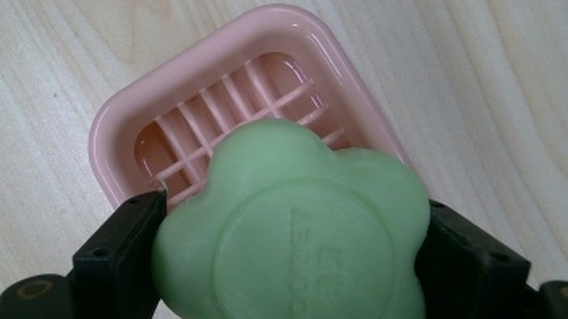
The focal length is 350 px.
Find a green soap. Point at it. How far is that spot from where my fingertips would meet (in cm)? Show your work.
Where the fingertips would meet: pixel (273, 208), depth ≈ 11.2 cm
Green soap: pixel (285, 250), depth ≈ 6.9 cm
Ahead = object depth - fingertip depth = 6.9 - 11.2 = -4.3 cm
Right of the fingertips ≈ -0.1 cm
Down from the fingertips ≈ 0.6 cm
Total distance = √(ahead² + right² + down²) = √((-4.3)² + (-0.1)² + 0.6²) = 4.3 cm
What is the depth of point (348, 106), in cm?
10.6
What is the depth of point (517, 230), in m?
0.138
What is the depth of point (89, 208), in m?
0.142
